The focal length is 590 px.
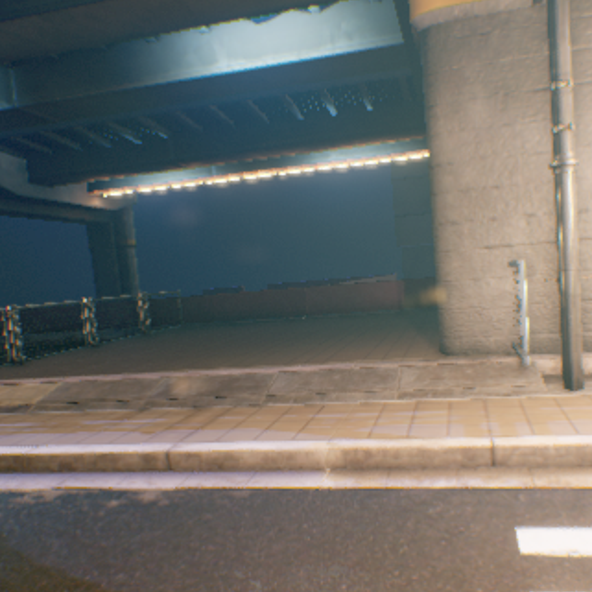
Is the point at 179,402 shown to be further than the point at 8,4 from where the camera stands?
No

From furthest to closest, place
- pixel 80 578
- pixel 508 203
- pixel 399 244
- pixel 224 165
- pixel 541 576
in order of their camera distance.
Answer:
pixel 399 244, pixel 224 165, pixel 508 203, pixel 80 578, pixel 541 576

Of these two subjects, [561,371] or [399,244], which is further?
[399,244]

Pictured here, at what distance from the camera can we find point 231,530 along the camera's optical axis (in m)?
3.94

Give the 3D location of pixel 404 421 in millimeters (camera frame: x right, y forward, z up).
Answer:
(1050, 5524, -1216)

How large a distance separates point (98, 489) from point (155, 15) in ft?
41.7

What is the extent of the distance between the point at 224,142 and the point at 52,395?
24394 millimetres

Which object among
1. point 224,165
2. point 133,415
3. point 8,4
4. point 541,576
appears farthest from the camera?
point 224,165

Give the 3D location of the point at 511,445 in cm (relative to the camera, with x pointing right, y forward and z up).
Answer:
(171, 451, -119)

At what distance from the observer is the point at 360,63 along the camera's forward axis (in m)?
18.7

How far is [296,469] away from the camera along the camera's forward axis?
4.98 metres

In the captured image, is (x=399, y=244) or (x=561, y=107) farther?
(x=399, y=244)

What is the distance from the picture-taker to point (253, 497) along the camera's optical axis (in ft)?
14.8

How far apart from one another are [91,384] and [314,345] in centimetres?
400

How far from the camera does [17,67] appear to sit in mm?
20767

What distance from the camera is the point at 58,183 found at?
34.9 m

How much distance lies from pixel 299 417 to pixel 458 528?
105 inches

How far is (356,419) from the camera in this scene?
5767mm

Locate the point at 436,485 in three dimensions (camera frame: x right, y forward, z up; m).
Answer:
(1.07, 4.33, -1.45)

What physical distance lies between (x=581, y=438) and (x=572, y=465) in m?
0.25

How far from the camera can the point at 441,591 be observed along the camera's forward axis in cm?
291

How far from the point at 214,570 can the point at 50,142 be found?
32703mm

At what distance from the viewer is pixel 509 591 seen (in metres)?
2.84
